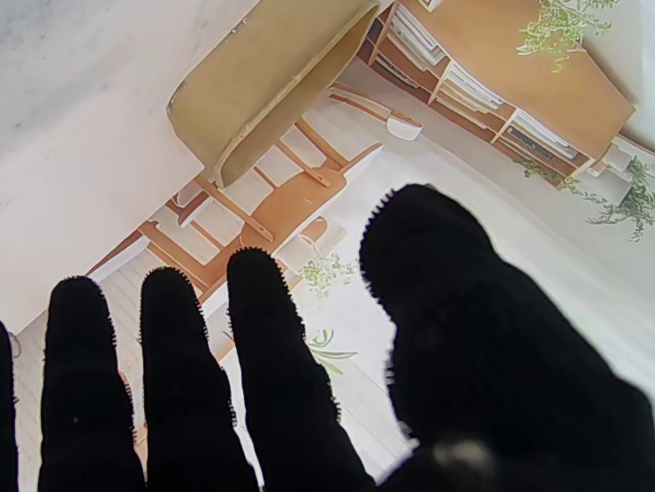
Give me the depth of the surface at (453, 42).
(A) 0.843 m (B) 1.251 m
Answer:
(A)
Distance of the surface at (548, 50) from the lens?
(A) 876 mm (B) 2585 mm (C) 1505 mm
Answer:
(A)
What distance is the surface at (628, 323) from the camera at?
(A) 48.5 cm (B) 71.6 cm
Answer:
(B)
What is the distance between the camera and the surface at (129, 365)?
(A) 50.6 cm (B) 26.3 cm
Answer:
(A)
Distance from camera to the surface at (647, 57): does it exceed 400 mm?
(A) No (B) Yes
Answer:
(B)
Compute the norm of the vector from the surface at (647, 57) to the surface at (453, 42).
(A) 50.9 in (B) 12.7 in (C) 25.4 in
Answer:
(B)
